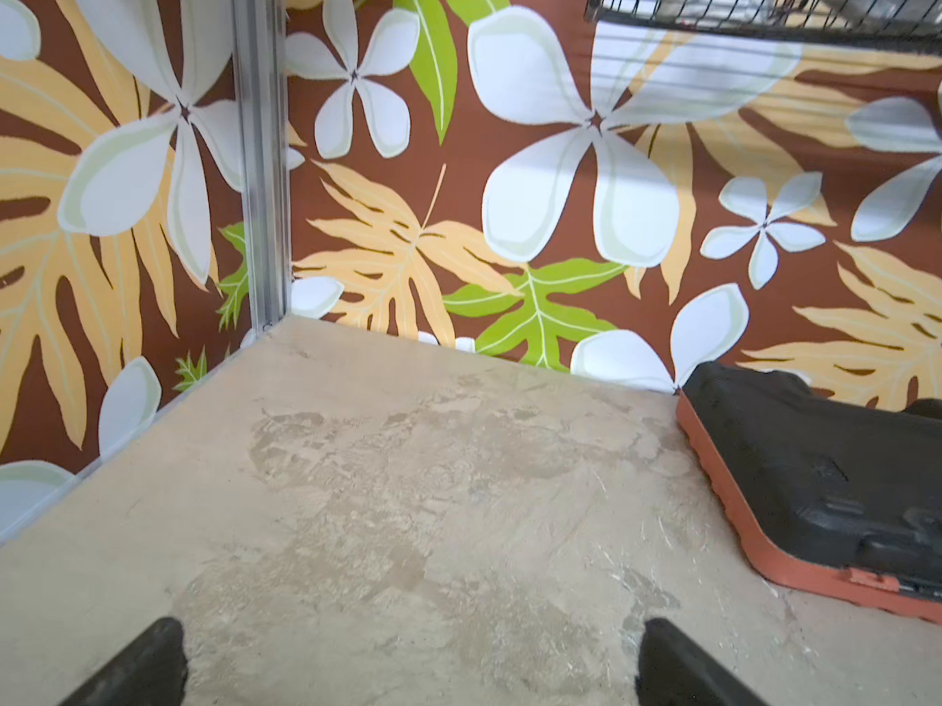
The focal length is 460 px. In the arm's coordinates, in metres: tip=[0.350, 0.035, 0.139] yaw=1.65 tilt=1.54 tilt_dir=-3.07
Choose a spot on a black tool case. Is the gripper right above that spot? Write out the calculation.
Black tool case: at (895, 492)
Spot straight below the gripper: below the picture
Error right in the picture ~ 0.296 m
Error up in the picture ~ 0.147 m
Picture right, in the arm's axes = (cos(yaw), sin(yaw)) = (cos(1.65), sin(1.65)) = (-0.079, 0.997)
Picture up, in the arm's axes = (-sin(yaw), cos(yaw)) = (-0.997, -0.079)
Move = error right * picture right + error up * picture up = 0.296 * (-0.079, 0.997) + 0.147 * (-0.997, -0.079) = (-0.170, 0.283) m
Goal = tip + move = (0.350, 0.035) + (-0.170, 0.283) = (0.180, 0.318) m
Distance to move = sqrt((-0.170)**2 + 0.283**2) = 0.330 m
Lined up (within 0.02 m)? 0.330 >= 0.02, so no
